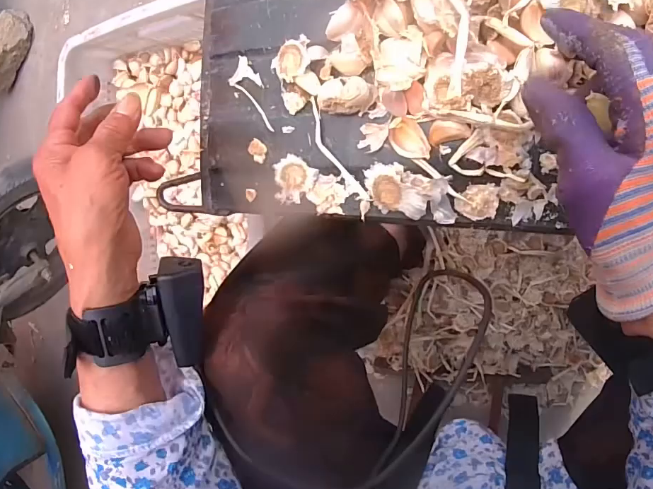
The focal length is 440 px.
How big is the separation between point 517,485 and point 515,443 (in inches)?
2.04

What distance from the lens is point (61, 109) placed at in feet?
0.774

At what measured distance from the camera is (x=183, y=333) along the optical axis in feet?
0.882

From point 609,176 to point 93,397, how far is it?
300 millimetres

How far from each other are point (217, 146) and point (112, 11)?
2.702 feet

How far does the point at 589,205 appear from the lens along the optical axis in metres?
0.161

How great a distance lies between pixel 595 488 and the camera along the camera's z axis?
28.6 cm

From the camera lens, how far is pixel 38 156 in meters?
0.221

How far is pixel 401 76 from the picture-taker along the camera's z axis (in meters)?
0.260

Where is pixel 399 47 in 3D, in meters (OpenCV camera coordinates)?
(0.045, -0.125, 0.254)

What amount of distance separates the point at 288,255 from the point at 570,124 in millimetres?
293

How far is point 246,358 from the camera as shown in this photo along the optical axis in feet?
0.961

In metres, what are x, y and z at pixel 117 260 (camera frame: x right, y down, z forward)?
(-0.121, 0.011, 0.230)

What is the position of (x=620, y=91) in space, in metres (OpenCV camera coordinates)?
(0.119, -0.062, 0.139)

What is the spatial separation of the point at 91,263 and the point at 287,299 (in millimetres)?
157

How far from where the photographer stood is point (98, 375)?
0.229m

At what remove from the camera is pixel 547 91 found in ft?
0.579
